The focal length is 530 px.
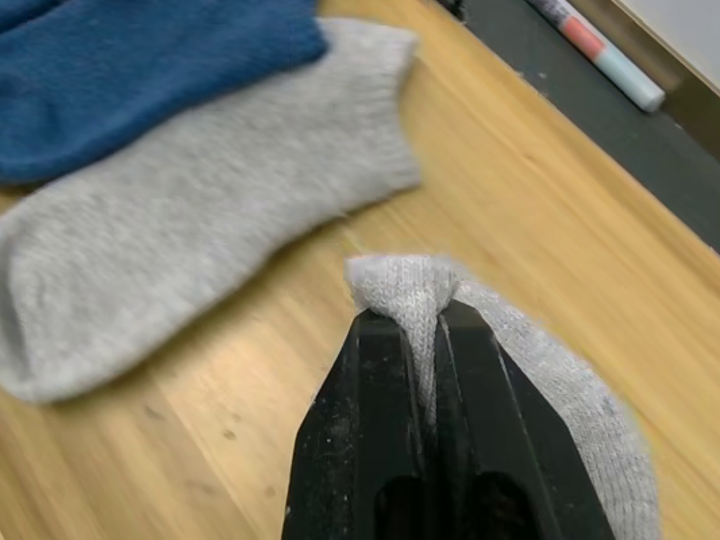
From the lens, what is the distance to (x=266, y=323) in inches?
7.49

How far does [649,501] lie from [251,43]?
0.713ft

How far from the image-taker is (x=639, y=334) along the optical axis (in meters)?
0.19

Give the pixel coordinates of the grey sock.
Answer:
(549, 381)

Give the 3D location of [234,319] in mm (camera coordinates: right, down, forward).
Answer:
(-45, 18, 190)

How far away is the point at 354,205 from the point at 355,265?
0.11 meters

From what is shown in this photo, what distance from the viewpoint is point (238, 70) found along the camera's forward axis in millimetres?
221

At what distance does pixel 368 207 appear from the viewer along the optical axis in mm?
207

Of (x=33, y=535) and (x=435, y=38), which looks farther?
(x=435, y=38)

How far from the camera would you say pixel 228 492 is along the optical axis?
173 mm

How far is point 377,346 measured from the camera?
0.08 m

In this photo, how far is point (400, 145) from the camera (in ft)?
0.70

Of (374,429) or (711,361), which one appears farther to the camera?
(711,361)

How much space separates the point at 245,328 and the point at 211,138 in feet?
0.26

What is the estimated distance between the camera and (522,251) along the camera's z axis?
0.662 ft

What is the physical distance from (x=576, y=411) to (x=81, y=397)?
0.533ft

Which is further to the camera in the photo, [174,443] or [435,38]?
[435,38]

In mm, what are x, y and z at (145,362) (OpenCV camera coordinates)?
(-75, 32, 186)
